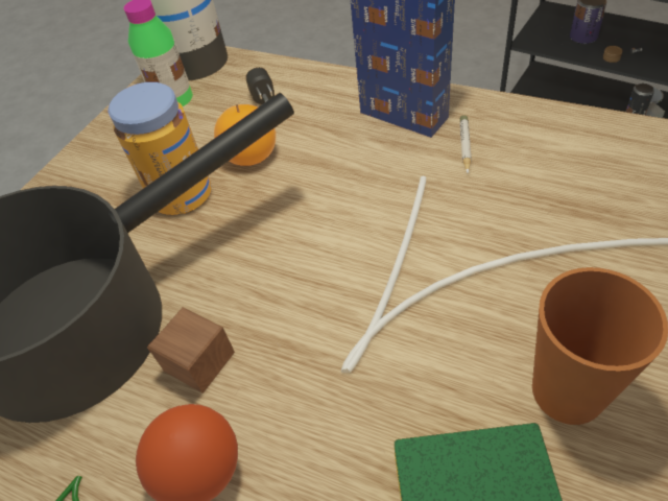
depth reading for the pen at pixel (466, 142): 602 mm
the cup at pixel (595, 333) observed depth: 409 mm
the jar at pixel (156, 138) distance to camera: 514 mm
point (395, 201) camera range: 572 mm
